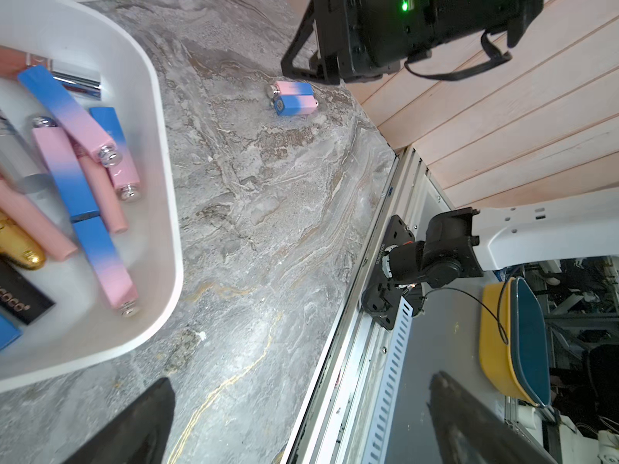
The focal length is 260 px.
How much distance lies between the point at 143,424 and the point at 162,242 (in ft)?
0.542

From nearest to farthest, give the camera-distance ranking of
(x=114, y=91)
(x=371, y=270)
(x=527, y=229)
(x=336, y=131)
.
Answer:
1. (x=114, y=91)
2. (x=527, y=229)
3. (x=371, y=270)
4. (x=336, y=131)

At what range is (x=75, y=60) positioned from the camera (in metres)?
0.218

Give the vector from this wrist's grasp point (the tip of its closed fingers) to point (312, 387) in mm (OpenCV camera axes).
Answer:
(5, 126, 220)

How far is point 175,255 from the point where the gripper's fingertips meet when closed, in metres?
0.143

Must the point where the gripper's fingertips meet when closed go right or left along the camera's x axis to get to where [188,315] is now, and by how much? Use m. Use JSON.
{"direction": "left", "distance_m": 0.116}

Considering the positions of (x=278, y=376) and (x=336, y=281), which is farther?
(x=336, y=281)

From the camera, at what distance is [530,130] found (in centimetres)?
52.4

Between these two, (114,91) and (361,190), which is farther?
(361,190)

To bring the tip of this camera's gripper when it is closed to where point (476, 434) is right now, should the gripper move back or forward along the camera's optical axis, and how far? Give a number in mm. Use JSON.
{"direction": "back", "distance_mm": 23}

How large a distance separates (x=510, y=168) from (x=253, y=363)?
2.114 ft

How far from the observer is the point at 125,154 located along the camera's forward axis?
227 millimetres

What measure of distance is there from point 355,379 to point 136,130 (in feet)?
1.243

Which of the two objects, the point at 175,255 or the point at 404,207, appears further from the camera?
the point at 404,207

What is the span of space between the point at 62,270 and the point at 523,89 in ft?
2.294

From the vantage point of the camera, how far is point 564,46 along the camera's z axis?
42.9cm

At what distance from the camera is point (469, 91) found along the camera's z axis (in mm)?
518

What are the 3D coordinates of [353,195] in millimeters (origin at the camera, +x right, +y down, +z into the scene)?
(74, -58, 451)

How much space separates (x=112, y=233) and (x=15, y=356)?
3.81 inches

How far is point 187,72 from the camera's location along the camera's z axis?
1.016 feet

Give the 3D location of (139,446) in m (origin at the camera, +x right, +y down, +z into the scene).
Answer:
(-0.047, 0.056, 0.070)

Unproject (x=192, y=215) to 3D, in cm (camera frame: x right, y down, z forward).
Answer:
(-12.5, -1.6, 27.3)

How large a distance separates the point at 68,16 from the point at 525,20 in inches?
12.84

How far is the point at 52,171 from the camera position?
19.3 cm

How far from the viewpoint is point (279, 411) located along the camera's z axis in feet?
0.924

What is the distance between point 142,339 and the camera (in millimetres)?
168

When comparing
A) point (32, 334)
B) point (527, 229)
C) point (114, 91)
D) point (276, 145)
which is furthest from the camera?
point (276, 145)
